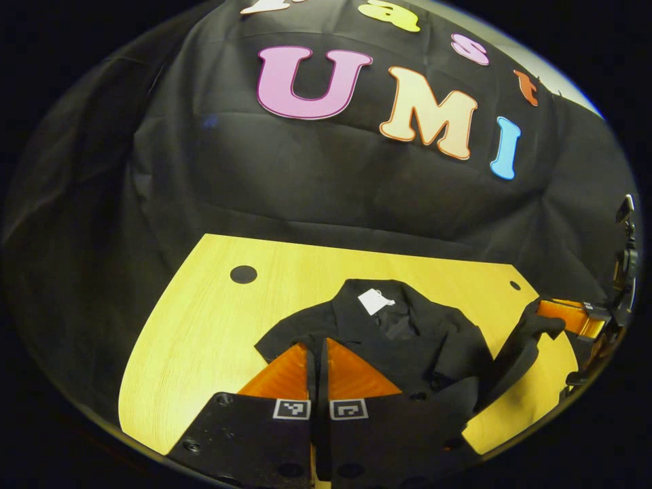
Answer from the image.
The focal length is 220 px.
The camera is separated from the wooden table at 205,339 by 24 cm.
The depth of the white label at 374,300 is 36 cm.
The white label at 374,300 and the wooden table at 205,339 sit about 29 cm from each other.
The additional distance from the camera to the black garment at 401,333, beyond pixel 172,353, is 10 cm.
